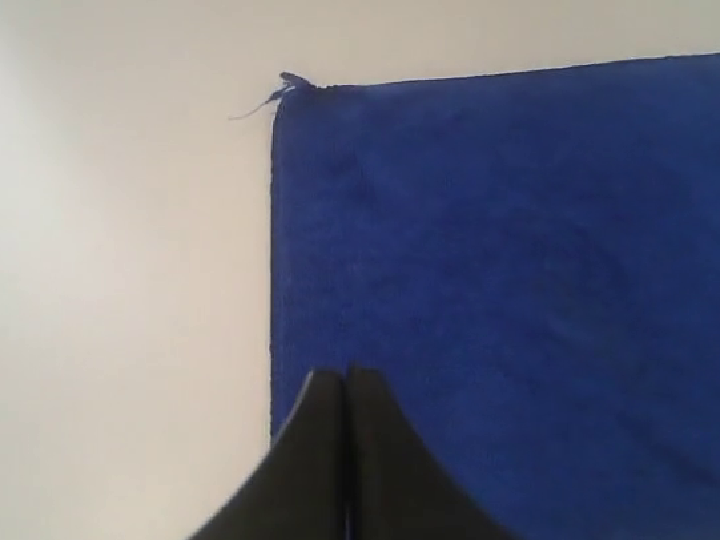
range to the spot at (385, 451): 8.8cm
the spot at (148, 5) z distance from camera: 49.1cm
measured depth of the spot at (470, 518): 7.4cm
sensor-to-spot at (312, 72) distance: 44.5cm
